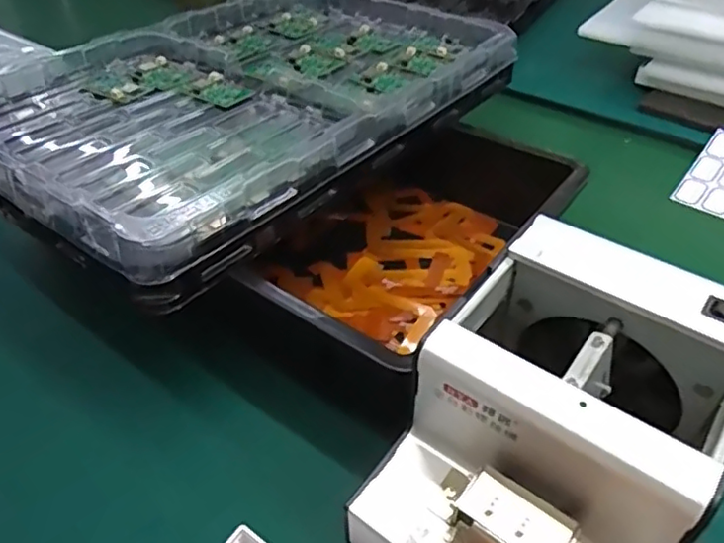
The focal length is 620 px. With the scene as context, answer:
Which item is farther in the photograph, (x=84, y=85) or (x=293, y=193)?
(x=84, y=85)

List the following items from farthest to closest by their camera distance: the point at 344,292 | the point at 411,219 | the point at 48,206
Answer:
the point at 411,219 > the point at 344,292 > the point at 48,206

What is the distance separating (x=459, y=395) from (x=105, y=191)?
0.945ft

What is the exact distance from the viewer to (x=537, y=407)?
264 millimetres

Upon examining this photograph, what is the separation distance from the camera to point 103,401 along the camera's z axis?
66.7cm

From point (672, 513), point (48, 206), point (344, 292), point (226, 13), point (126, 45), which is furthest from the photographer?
point (226, 13)

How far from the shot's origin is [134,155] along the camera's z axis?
18.89 inches

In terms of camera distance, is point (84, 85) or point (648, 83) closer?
point (84, 85)

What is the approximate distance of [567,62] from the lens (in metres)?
0.819

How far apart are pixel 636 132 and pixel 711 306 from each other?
0.487 metres

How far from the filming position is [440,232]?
57.8 cm

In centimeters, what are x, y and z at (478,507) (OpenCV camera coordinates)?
(5.0, 10.2, 27.6)

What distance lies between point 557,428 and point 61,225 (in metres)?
0.327

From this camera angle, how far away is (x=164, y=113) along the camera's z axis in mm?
543

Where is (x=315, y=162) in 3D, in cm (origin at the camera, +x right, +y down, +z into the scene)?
(-3.5, -8.0, 45.4)

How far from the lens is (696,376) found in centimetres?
30.9

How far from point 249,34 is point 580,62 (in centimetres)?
42.4

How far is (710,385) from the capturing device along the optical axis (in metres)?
0.306

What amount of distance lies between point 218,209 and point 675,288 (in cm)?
26.0

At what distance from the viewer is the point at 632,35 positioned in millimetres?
741

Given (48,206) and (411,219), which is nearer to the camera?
(48,206)

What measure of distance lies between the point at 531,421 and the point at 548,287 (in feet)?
0.306

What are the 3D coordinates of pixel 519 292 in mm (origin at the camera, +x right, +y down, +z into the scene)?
(86, 11, 348)
